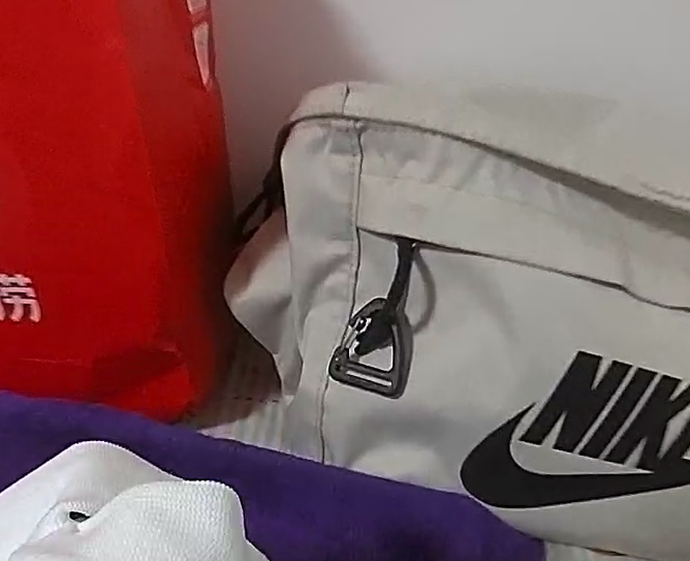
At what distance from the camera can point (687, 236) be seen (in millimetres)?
246

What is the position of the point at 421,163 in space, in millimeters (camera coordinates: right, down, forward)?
(32, -48, 255)

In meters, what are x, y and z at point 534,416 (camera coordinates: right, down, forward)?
(0.078, 0.050, 0.245)

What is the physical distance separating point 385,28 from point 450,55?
3.9 centimetres

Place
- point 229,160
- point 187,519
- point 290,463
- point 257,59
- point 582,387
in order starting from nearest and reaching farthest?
point 187,519, point 582,387, point 290,463, point 257,59, point 229,160

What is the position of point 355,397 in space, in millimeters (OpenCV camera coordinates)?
(5, 49, 265)

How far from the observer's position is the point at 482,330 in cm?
24.9

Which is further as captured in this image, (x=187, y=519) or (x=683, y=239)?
(x=683, y=239)

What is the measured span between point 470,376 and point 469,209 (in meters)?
0.066

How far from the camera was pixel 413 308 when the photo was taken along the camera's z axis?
0.851ft

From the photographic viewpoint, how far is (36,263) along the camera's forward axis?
262mm

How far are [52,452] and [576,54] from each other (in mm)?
366

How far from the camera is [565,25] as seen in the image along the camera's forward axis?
0.336m

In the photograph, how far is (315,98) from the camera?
272 mm

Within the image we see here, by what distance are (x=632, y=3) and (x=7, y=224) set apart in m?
0.356

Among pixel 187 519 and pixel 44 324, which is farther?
pixel 44 324

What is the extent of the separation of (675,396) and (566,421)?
5.0cm

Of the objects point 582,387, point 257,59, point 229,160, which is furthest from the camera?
point 229,160

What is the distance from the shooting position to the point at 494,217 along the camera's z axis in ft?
0.816

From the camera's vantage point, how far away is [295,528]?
10.26 inches

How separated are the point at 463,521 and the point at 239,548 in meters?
0.173

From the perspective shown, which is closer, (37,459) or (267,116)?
(37,459)

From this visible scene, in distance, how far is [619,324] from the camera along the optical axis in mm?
241
